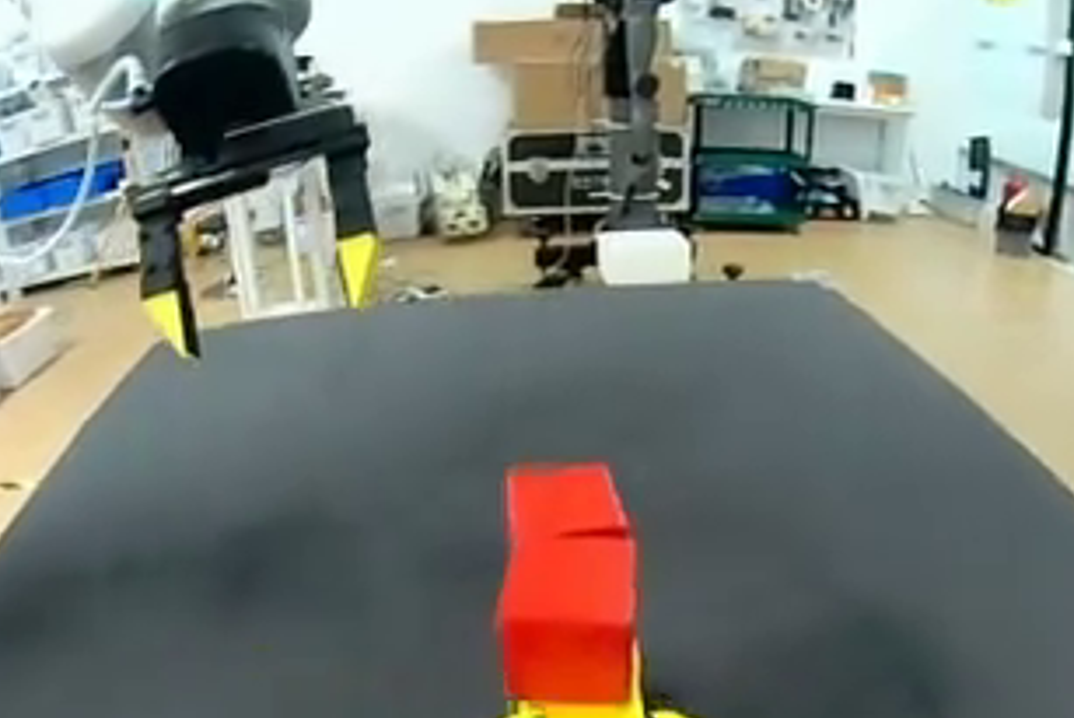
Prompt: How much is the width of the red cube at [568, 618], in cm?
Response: 3.0 centimeters

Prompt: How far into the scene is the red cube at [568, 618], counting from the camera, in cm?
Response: 15.7 centimeters

